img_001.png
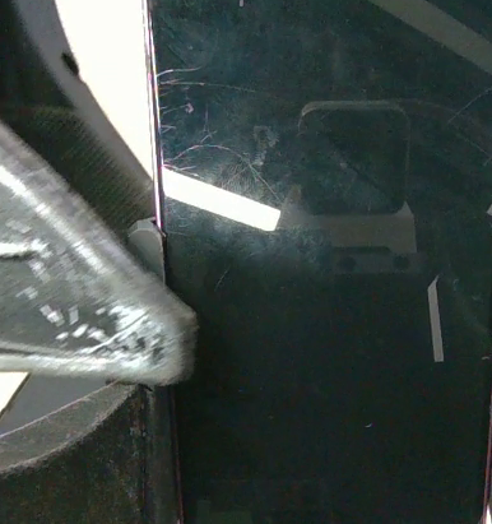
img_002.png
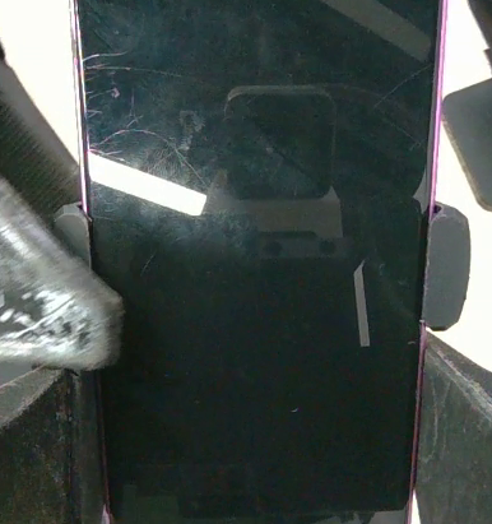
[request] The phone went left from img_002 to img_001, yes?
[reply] no
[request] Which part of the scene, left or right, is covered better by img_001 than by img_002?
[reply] left
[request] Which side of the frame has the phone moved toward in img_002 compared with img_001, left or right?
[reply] left
